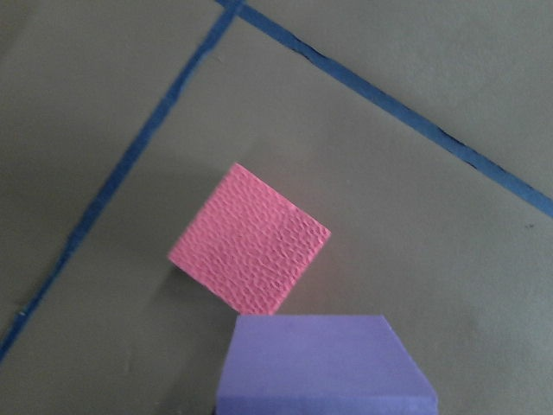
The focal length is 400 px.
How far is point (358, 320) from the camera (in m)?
0.15
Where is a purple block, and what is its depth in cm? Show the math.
Position in the image: (320, 367)
Opposite edges: (224, 365), (416, 365)
Size in pixels = 416 - 224 = 192 px
Actual size ≈ 6.1 cm
Depth = focal length × actual size / size in pixels = 400 × 6.1 / 192 = 12.7 cm
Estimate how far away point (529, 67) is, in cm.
26.4
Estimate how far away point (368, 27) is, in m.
0.27
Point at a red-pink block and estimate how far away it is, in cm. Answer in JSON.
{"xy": [251, 251], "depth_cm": 20.2}
